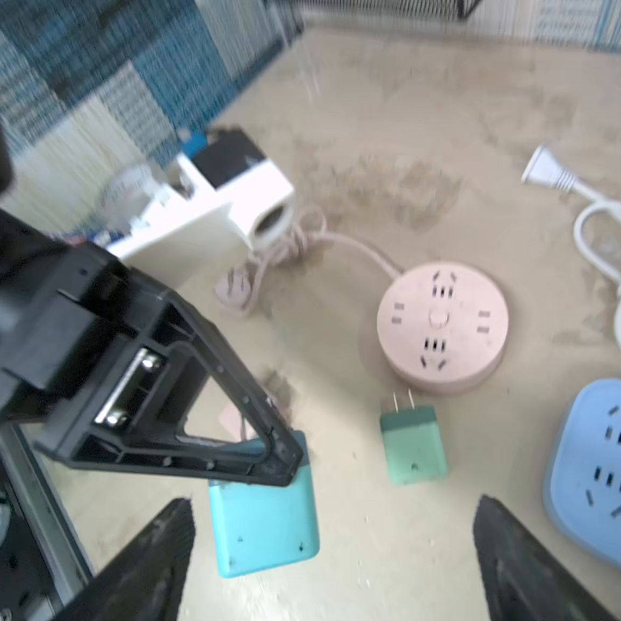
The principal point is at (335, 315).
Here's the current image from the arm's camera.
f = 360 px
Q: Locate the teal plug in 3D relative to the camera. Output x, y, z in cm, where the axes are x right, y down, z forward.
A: (5.5, 8.3, 25.1)
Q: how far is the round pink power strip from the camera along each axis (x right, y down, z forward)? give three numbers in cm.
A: (8.5, 0.1, 28.4)
